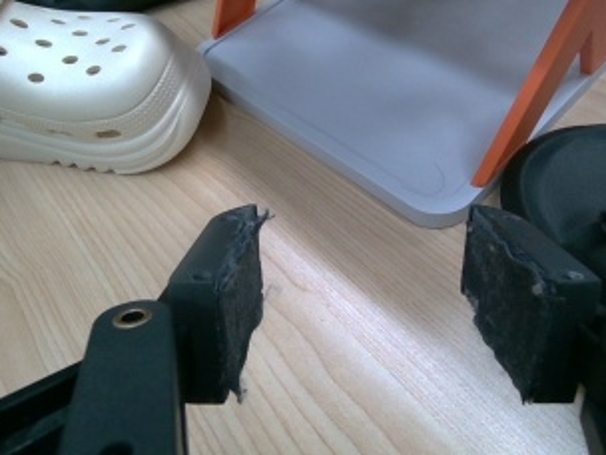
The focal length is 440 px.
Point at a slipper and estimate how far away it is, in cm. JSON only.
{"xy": [42, 84], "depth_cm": 24.0}
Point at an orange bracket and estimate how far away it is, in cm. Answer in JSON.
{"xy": [589, 30], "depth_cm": 19.7}
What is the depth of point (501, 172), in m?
0.222
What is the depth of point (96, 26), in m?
0.258
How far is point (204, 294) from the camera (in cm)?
7.0
